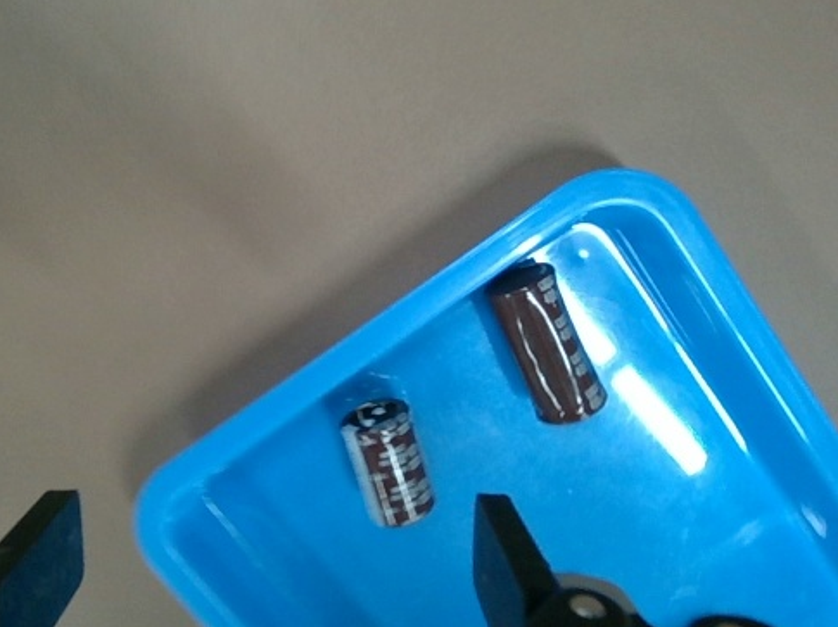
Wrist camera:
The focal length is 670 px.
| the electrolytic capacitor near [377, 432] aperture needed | 2.7 cm |
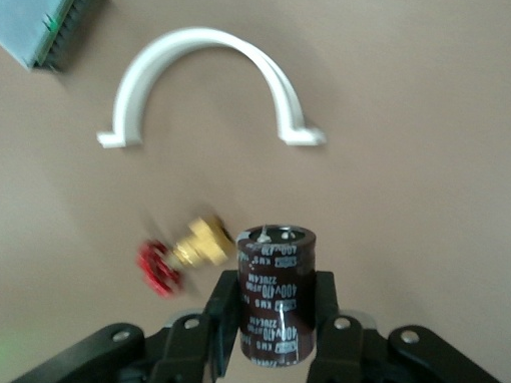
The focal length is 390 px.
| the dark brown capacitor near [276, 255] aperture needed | 2.7 cm |
